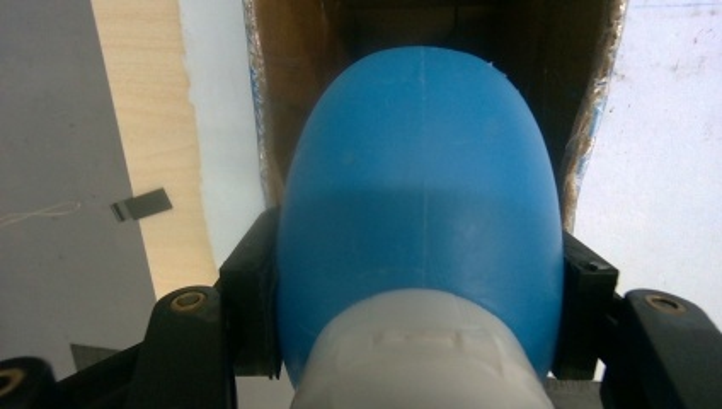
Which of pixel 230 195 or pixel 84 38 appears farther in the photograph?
pixel 84 38

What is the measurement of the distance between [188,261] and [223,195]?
0.091 meters

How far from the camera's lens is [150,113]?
1.032 ft

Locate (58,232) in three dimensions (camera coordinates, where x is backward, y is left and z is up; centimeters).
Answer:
(-112.3, 92.8, -8.5)

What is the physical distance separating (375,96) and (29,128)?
134.5 centimetres

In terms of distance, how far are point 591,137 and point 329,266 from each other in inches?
3.47

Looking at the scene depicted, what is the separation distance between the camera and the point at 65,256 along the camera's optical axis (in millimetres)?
1150

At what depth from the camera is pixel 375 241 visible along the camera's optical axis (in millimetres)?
68

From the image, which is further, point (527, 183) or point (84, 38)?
point (84, 38)

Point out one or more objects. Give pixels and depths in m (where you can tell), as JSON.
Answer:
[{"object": "white cap", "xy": [421, 365]}, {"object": "blue cardboard box", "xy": [290, 77], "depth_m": 0.137}, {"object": "blue rounded bottle", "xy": [421, 186], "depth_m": 0.069}]

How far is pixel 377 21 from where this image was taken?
251mm

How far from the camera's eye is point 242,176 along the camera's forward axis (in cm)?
30.8

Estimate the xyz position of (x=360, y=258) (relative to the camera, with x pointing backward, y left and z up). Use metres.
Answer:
(-0.068, 0.000, -0.010)

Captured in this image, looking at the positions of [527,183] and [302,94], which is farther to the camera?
[302,94]

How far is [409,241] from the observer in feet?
0.221

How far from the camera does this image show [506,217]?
0.070m

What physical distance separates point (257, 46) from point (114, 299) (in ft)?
4.436

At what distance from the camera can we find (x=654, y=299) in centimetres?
6.8
